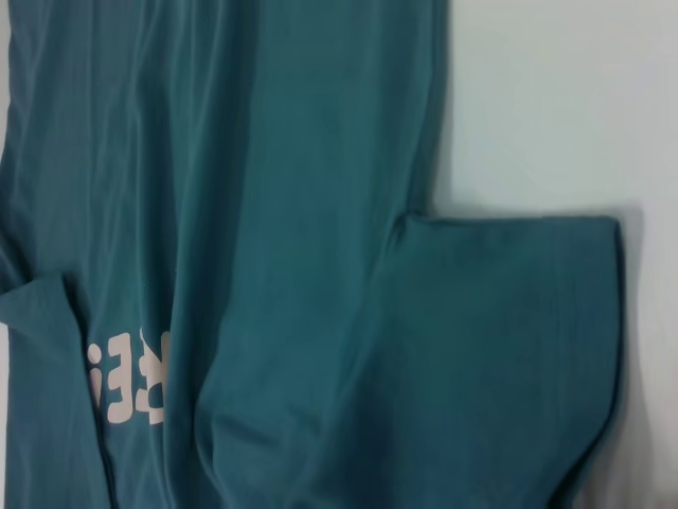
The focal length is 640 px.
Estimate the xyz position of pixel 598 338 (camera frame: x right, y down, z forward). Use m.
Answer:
(0.077, 0.025, 0.197)

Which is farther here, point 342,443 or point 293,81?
point 293,81

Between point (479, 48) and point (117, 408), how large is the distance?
1.004 feet

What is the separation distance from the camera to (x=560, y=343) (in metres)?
0.21

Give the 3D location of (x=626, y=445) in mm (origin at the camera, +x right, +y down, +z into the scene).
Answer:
(84, 56, 193)

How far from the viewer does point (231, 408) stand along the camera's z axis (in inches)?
12.16

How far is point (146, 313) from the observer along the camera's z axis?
363mm

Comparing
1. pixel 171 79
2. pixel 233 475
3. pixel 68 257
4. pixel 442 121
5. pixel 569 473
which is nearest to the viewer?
pixel 569 473

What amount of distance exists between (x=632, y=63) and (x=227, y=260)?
0.20 m

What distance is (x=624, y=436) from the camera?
7.61 inches

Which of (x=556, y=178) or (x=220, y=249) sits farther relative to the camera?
(x=220, y=249)

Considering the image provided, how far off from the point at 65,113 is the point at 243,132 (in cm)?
25.2

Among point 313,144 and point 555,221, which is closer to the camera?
point 555,221

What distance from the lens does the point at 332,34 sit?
29.5 centimetres

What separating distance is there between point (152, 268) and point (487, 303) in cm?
21.8

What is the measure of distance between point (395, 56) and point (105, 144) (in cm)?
26.7

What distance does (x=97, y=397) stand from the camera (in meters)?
0.42

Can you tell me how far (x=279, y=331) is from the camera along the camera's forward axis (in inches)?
11.40

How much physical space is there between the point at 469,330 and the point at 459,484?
0.05 metres

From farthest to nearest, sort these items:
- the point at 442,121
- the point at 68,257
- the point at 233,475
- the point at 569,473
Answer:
the point at 68,257
the point at 233,475
the point at 442,121
the point at 569,473

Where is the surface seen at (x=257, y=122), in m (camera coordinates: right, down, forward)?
(-0.044, -0.068, 0.324)

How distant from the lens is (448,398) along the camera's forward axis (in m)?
0.23

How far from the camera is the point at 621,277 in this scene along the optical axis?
198 mm
